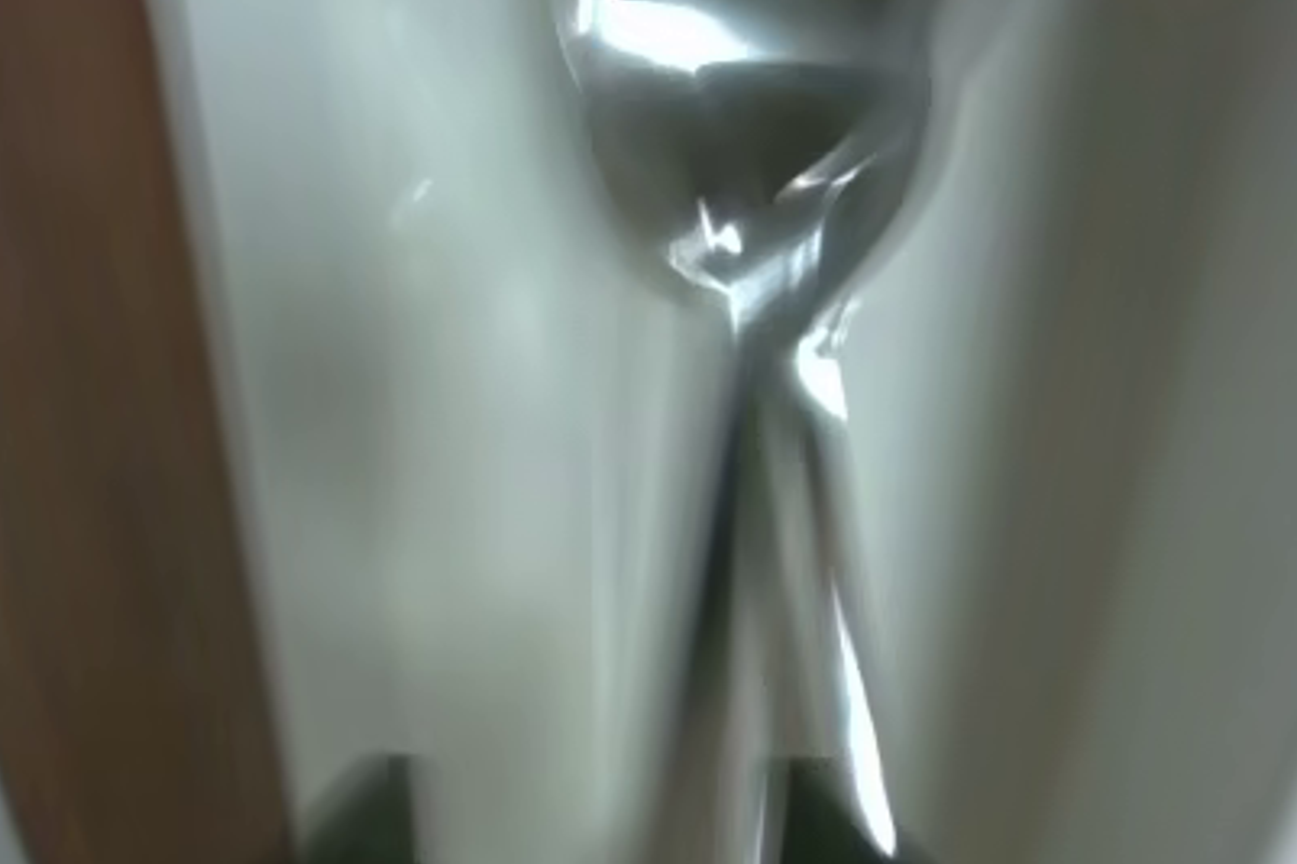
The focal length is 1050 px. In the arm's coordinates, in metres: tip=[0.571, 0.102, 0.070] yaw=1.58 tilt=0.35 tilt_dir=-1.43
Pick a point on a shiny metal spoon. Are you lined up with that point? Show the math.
Shiny metal spoon: pixel (745, 8)
Where the gripper would land: (737, 473)
Error right in the image ≈ -0.002 m
Error up in the image ≈ 0.062 m
Image right, in the arm's axes = (cos(yaw), sin(yaw)) = (cos(1.58), sin(1.58)) = (-0.009, 1.000)
Image up, in the arm's axes = (-sin(yaw), cos(yaw)) = (-1.000, -0.009)
Move = error right × image right + error up × image up = -0.002 × (-0.009, 1.000) + 0.062 × (-1.000, -0.009) = (-0.062, -0.003) m
Goal = tip + move = (0.571, 0.102) + (-0.062, -0.003) = (0.509, 0.099) m
Length of the move = √((-0.062)² + (-0.003)²) = 0.062 m
Lined up (within 0.02 m)? 0.062 ≥ 0.02, so no
